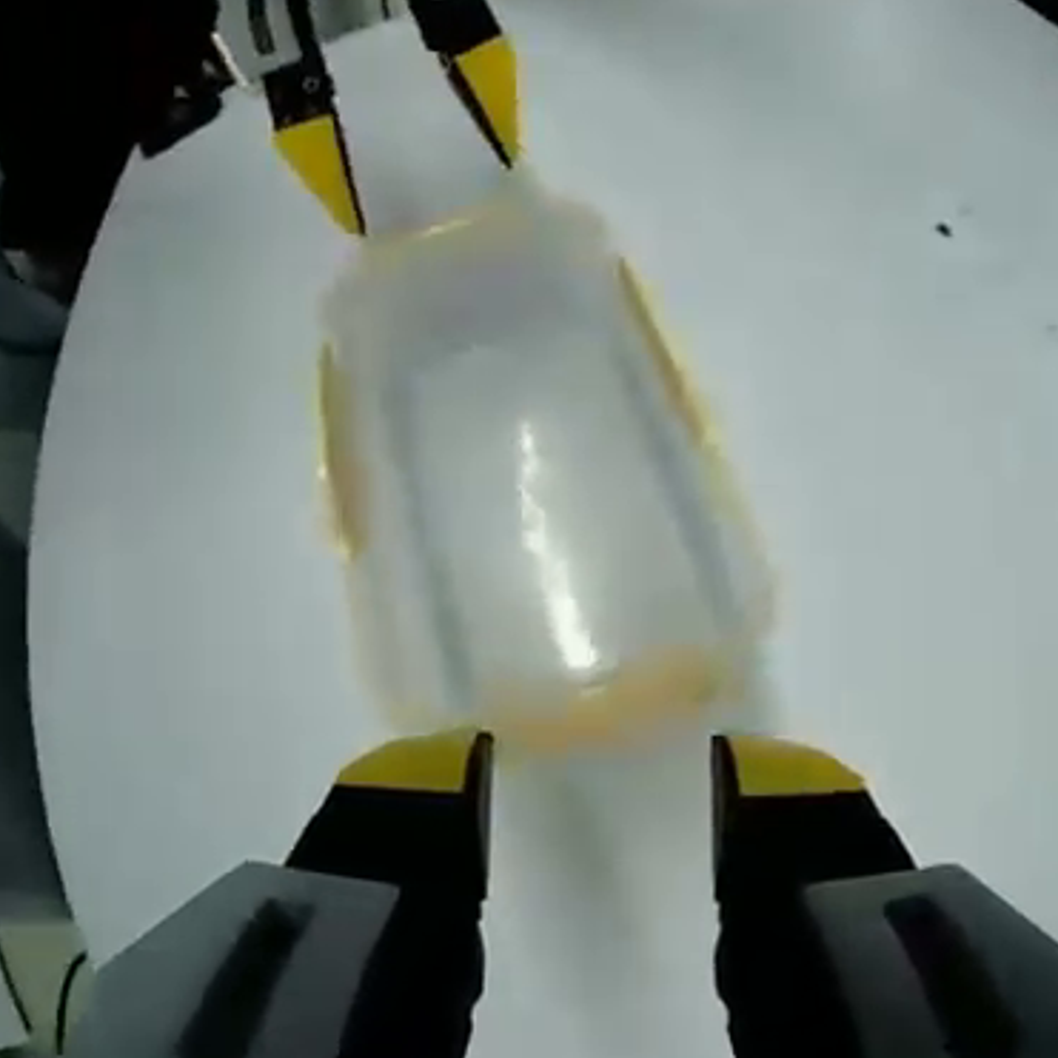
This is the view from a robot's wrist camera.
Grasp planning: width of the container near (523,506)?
Looks like 0.160 meters.
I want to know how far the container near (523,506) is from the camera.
That's 0.234 meters.
